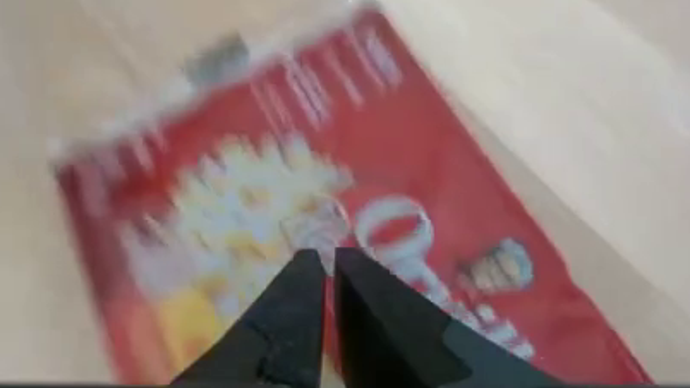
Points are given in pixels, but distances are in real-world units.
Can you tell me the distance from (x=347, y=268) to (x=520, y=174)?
0.213 feet

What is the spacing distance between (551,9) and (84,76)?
0.139 m

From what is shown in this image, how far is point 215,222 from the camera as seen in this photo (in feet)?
0.486

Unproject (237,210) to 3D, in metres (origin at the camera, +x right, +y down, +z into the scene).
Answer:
(-0.029, 0.004, 0.148)

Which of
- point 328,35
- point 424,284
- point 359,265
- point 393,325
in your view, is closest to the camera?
point 393,325

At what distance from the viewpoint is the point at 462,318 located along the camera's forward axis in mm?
133

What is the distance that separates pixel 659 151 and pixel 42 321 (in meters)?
0.163

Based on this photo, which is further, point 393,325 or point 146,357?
point 146,357

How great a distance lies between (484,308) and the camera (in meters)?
0.133

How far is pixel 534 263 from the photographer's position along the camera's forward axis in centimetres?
13.5

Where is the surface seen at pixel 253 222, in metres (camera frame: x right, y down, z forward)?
(-0.025, 0.007, 0.147)

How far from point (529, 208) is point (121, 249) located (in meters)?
0.107

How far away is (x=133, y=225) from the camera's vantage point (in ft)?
0.495

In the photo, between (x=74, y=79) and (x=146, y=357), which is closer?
(x=146, y=357)

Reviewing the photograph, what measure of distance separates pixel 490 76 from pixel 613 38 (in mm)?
31

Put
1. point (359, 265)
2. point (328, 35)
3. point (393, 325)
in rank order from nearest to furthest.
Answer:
1. point (393, 325)
2. point (359, 265)
3. point (328, 35)

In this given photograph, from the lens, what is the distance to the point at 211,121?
157 millimetres

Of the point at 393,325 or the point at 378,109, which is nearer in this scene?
the point at 393,325

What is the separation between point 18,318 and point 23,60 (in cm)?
8.7

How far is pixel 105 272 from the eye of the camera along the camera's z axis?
0.484 ft

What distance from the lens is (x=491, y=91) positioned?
0.149 metres

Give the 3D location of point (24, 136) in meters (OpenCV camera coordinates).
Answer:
(-0.102, -0.018, 0.165)

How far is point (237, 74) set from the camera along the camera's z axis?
6.34 inches
